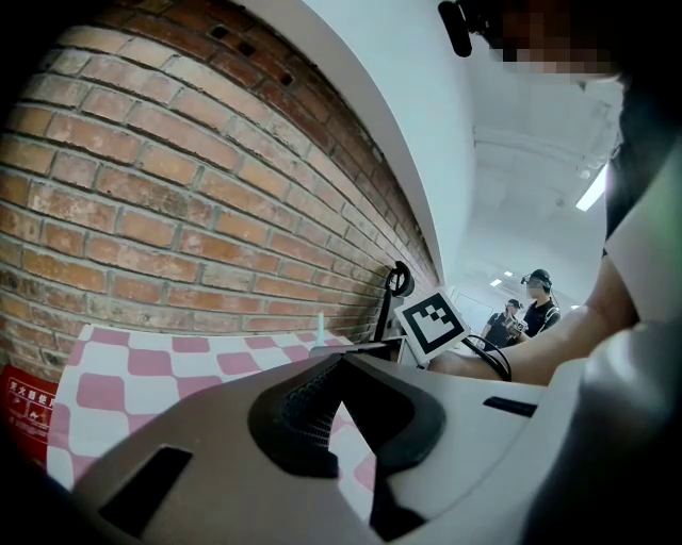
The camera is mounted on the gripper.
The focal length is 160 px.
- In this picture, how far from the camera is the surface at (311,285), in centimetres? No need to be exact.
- approx. 51 centimetres
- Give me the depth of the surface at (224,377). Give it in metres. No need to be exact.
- approx. 0.24 metres
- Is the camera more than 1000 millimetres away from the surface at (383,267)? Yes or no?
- no
